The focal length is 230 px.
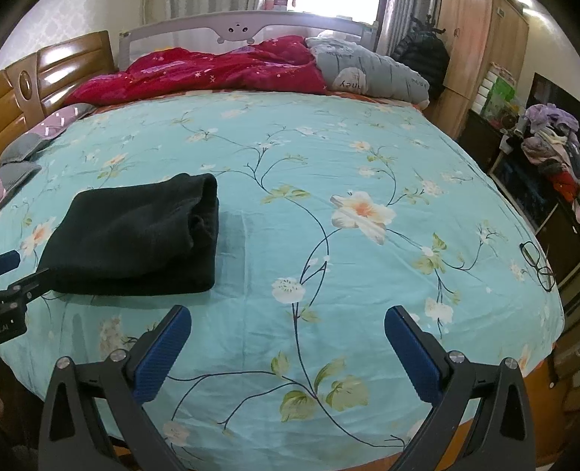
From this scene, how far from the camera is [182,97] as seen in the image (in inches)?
27.87

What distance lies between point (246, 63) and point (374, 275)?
984 mm

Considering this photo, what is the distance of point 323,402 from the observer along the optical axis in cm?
16.2

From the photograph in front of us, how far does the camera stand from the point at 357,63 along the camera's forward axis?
807 millimetres

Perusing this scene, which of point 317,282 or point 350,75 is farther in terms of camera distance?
point 350,75

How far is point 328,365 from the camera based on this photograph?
182 millimetres

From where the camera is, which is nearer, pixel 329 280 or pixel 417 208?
pixel 329 280

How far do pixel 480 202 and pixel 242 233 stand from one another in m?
0.50

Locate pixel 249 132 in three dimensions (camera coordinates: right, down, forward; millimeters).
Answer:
(-93, -240, 494)

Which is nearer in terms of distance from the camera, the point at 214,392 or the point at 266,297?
the point at 214,392

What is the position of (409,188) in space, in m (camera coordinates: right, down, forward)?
(0.226, -0.090, 0.389)

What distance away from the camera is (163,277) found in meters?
0.20

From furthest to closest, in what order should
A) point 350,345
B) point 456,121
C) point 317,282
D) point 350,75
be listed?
point 456,121
point 350,75
point 317,282
point 350,345

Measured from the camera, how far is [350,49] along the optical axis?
818 millimetres

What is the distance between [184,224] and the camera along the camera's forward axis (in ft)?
0.58

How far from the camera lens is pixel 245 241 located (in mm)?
269

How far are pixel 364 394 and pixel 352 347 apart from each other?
49 mm

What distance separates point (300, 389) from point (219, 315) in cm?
10.2

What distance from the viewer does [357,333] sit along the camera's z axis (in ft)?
0.66

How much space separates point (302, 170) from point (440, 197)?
27.4 centimetres

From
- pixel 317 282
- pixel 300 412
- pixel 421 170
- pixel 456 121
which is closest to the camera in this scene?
pixel 300 412

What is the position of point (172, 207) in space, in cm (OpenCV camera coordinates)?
(-11.6, -2.8, 20.6)

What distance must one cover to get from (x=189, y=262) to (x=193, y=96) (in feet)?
2.64
